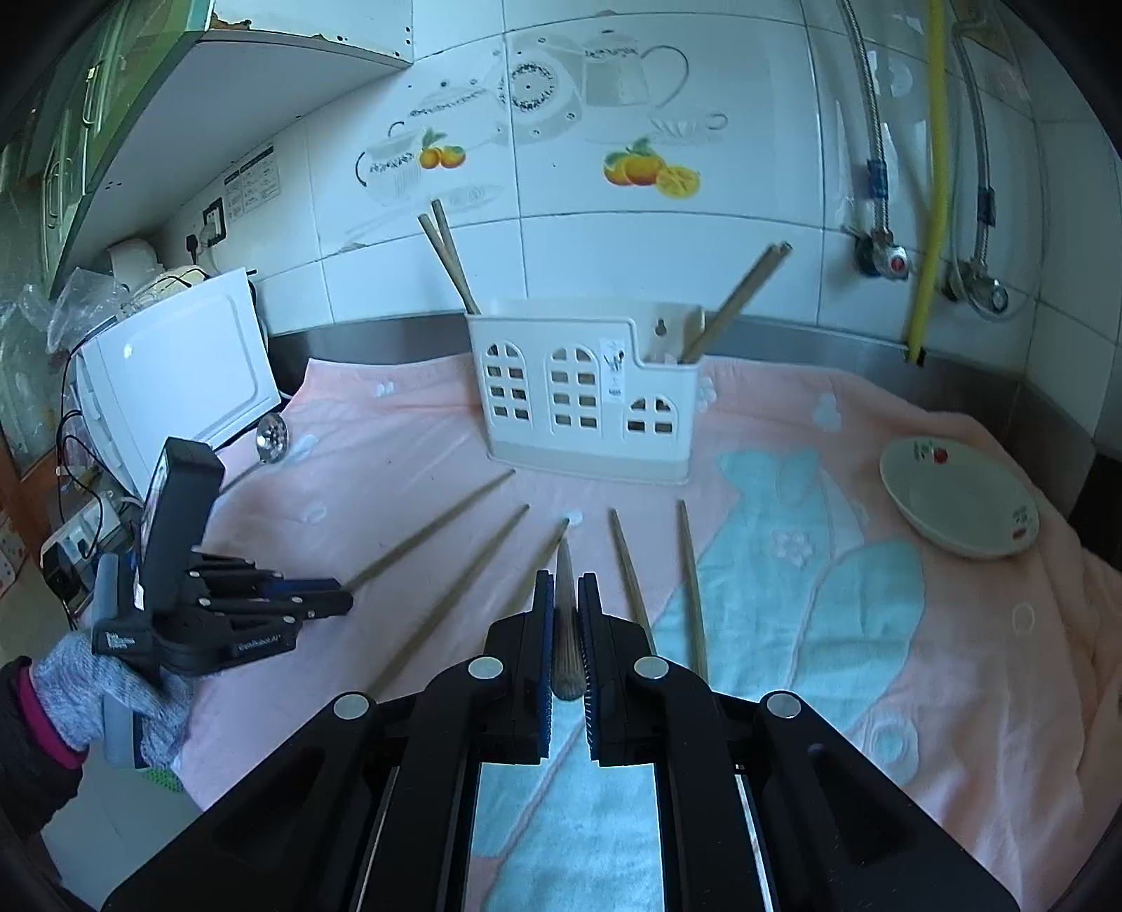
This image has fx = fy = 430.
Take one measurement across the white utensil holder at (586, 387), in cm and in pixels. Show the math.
True size ≈ 15.5 cm
Edge pixels: (575, 473), (587, 300)
Apparent size = √((587 − 575)² + (473 − 300)²) = 173 px
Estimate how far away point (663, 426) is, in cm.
33.6
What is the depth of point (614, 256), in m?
0.418
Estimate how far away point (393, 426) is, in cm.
48.9
